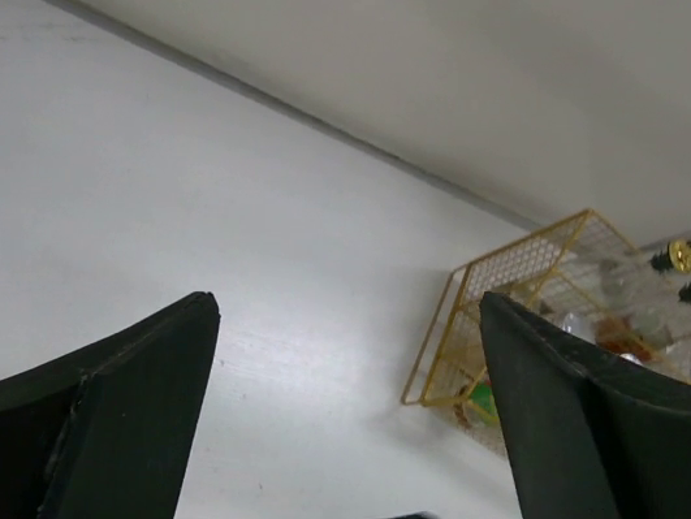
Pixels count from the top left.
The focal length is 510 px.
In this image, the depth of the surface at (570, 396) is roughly eight centimetres.
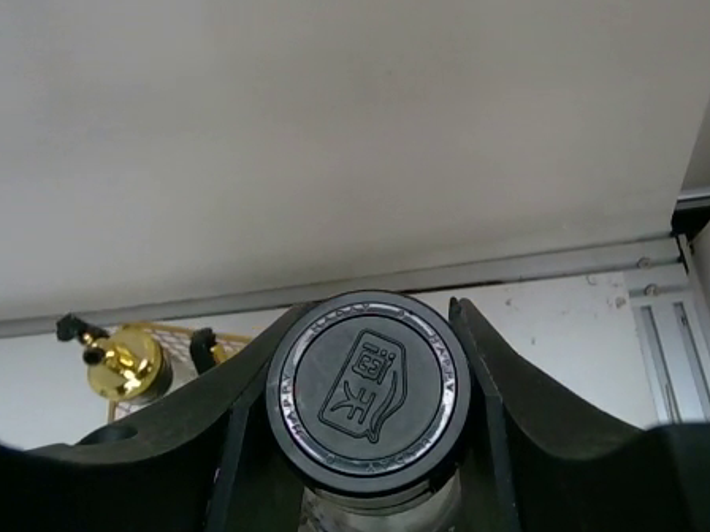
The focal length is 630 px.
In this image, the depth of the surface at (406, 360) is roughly ten centimetres.
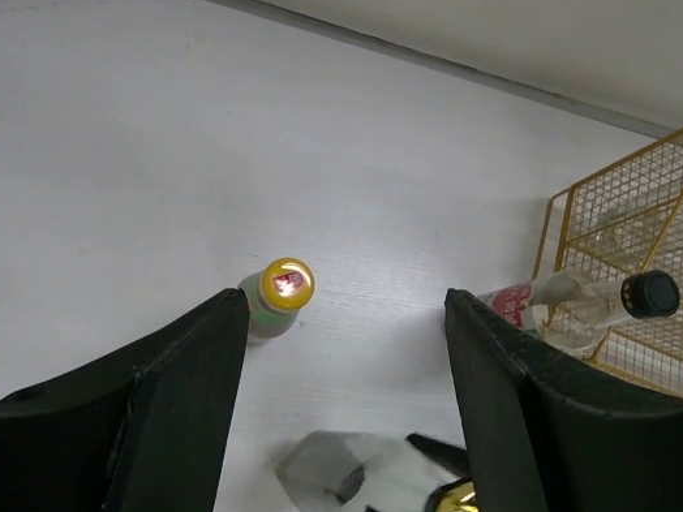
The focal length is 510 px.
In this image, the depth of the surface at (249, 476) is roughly forty-six centimetres.
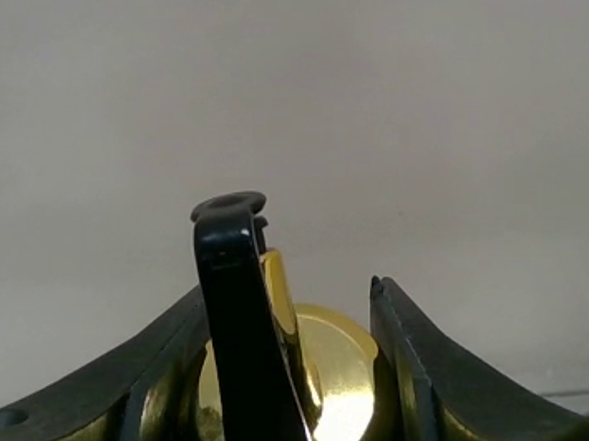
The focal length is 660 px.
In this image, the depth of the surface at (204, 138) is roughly thirty-seven centimetres.
